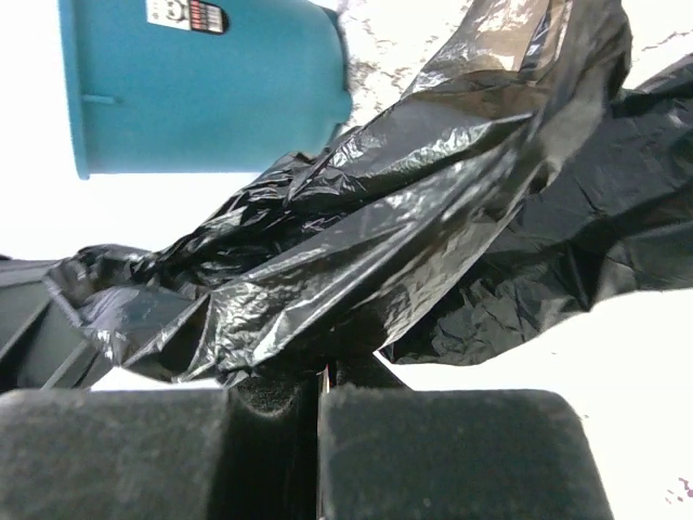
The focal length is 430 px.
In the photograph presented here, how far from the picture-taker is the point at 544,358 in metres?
0.281

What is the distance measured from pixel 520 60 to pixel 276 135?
15.46 inches

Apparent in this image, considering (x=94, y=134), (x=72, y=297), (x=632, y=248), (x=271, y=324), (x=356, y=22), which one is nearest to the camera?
(x=271, y=324)

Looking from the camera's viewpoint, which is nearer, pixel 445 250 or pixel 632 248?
pixel 445 250

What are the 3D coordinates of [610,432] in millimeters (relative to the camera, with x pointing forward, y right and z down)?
(245, 152, 99)

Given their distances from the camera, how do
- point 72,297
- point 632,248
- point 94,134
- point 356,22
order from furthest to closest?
point 356,22 > point 94,134 > point 632,248 > point 72,297

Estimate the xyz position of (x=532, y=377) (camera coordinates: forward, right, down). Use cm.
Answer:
(29.1, 12.6, 7.9)

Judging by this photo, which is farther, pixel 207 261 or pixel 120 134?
pixel 120 134

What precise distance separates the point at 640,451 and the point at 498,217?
20.5 centimetres

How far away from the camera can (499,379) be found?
1.036 ft

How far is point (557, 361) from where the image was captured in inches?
10.75

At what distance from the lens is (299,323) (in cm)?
9.4

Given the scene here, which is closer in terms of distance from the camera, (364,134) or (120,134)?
(364,134)

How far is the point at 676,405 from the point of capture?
214 mm

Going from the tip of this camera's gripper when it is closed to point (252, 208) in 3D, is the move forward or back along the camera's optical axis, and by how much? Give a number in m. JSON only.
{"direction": "back", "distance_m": 0.021}

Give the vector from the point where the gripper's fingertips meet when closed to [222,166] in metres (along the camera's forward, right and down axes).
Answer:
(0.328, -0.138, -0.129)

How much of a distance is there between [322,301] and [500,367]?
10.18 inches

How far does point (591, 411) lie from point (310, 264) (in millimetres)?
238

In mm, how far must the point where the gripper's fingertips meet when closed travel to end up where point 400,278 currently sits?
54

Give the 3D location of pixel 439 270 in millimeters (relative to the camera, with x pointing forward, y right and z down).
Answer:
(108, 23, 2)

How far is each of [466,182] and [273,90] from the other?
15.00 inches

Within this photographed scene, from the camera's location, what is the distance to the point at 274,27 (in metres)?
0.419

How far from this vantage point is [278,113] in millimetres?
445

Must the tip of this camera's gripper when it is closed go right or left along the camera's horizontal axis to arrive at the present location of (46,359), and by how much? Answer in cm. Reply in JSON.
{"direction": "left", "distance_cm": 11.2}

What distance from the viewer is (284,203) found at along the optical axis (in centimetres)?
12.3

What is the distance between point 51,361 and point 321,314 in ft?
0.432

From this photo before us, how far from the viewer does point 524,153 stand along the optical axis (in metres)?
0.103
